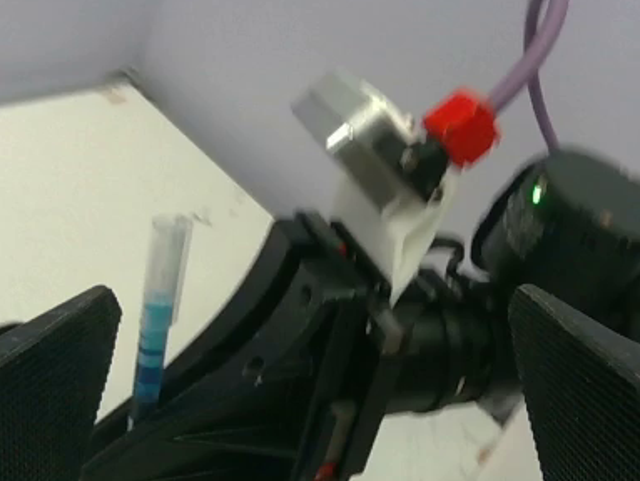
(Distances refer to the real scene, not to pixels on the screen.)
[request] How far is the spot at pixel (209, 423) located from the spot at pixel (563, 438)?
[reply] Roughly 151 mm in a straight line.
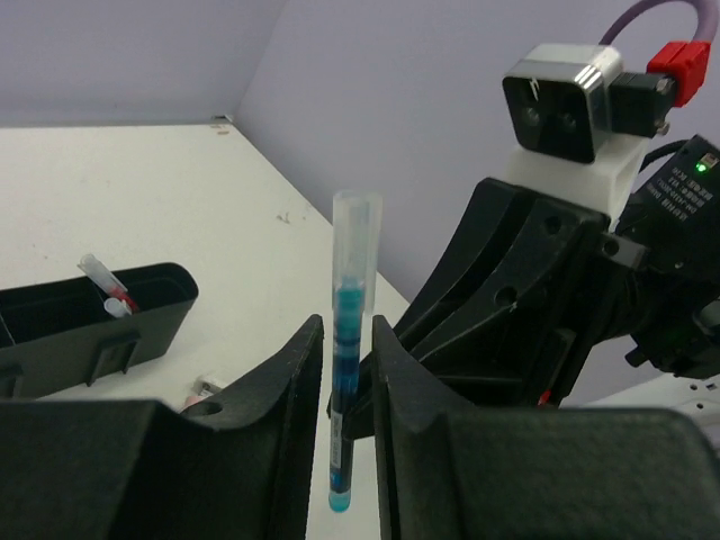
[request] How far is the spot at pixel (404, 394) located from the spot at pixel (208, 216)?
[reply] Roughly 637 mm in a straight line.
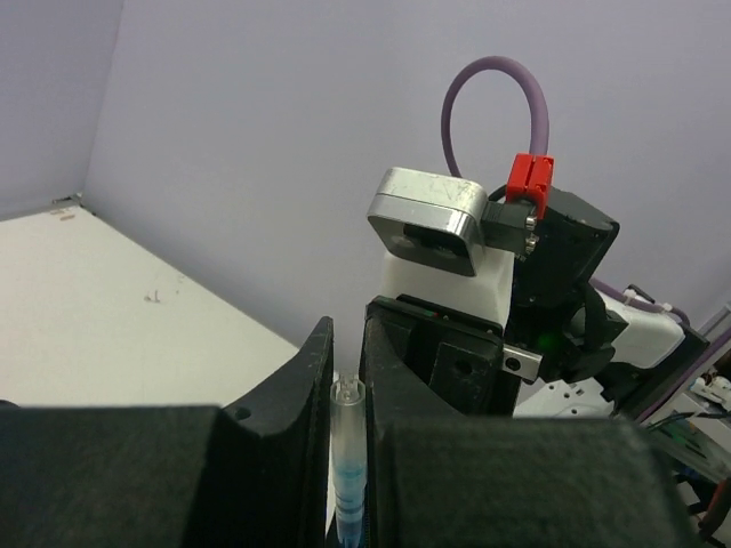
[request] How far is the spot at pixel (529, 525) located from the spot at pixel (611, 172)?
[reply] Roughly 677 mm in a straight line.
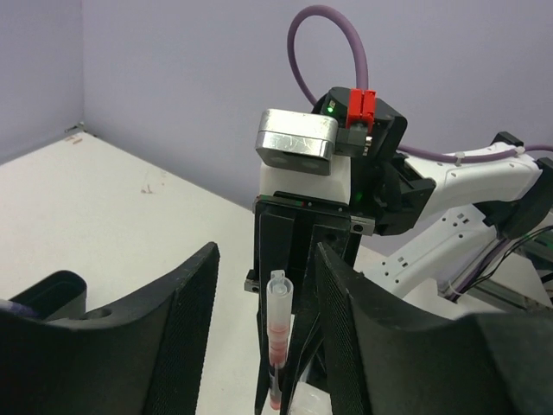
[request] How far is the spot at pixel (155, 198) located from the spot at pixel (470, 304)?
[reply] Roughly 784 mm in a straight line.
